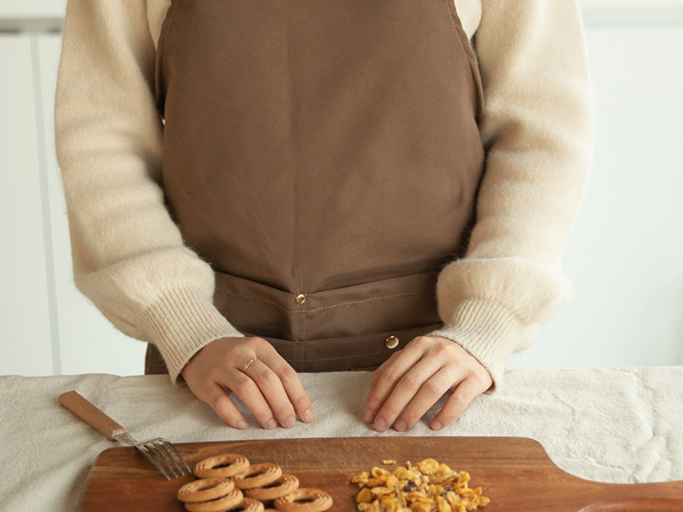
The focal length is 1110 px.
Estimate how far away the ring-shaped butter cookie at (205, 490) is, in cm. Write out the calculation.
Edge pixels: (177, 492), (234, 487)
Actual size ≈ 4.2 cm
Size in pixels = √((234 − 177)² + (492 − 487)²) = 57 px
Depth = focal length × actual size ÷ size in pixels = 1110 × 4.2 ÷ 57 = 81.8 cm
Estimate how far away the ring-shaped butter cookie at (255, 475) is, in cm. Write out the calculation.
Edge pixels: (234, 480), (282, 471)
Actual size ≈ 3.7 cm
Size in pixels = √((282 − 234)² + (480 − 471)²) = 49 px
Depth = focal length × actual size ÷ size in pixels = 1110 × 3.7 ÷ 49 = 83.8 cm
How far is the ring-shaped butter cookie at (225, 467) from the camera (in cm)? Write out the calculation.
Edge pixels: (193, 468), (250, 465)
Actual size ≈ 4.4 cm
Size in pixels = √((250 − 193)² + (468 − 465)²) = 57 px
Depth = focal length × actual size ÷ size in pixels = 1110 × 4.4 ÷ 57 = 85.7 cm
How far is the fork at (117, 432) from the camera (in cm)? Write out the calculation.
Edge pixels: (66, 391), (187, 474)
Actual size ≈ 12.1 cm
Size in pixels = √((187 − 66)² + (474 − 391)²) = 147 px
Depth = focal length × actual size ÷ size in pixels = 1110 × 12.1 ÷ 147 = 91.4 cm
